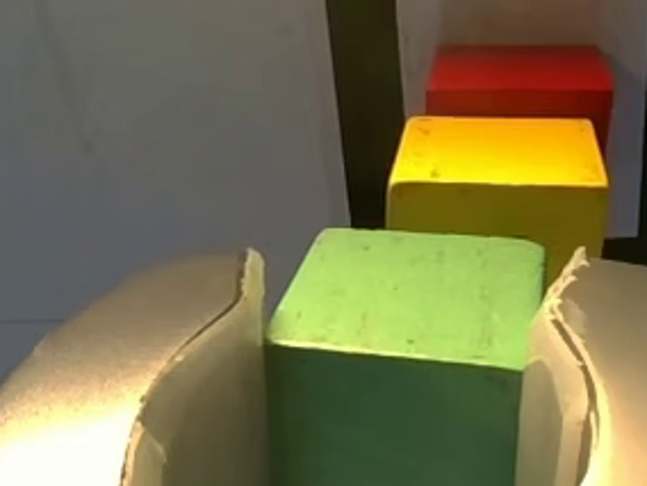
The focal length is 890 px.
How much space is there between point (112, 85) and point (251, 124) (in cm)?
4.2

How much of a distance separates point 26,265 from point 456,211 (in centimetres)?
17.8

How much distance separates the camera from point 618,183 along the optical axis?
246 mm

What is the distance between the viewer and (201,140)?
261 mm

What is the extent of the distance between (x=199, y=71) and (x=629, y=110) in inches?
4.52

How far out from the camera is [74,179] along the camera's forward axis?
0.896ft

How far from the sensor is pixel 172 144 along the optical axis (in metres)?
0.26

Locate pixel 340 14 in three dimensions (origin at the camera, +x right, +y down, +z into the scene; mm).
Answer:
(4, -58, 240)

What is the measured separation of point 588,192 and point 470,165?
22 millimetres

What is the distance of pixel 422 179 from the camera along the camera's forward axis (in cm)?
16.1

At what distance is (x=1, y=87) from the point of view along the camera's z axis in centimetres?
26.4

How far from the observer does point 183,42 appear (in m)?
0.25

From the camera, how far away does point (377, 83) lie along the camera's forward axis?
0.25 metres

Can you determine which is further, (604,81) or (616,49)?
(616,49)

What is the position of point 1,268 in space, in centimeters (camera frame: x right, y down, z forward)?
(-10.8, 0.8, 29.2)

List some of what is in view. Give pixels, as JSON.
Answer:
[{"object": "solid green cube", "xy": [408, 398]}]
